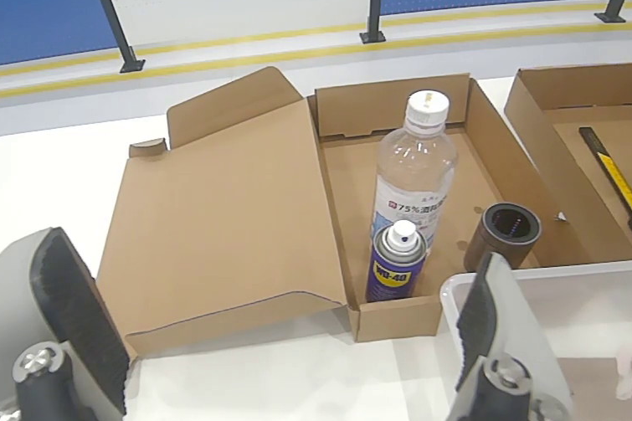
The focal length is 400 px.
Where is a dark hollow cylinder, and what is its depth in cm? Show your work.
Position in the image: (501, 240)
Opposite edges: (476, 230), (527, 254)
Apparent size = √((527 - 476)² + (254 - 230)²) = 56 px
Physical size ≈ 4.7 cm
Distance = focal length · physical size / apparent size = 400 · 4.7 / 56 = 33.6 cm
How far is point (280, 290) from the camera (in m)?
0.358
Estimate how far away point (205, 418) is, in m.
0.349
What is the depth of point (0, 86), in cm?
243.6
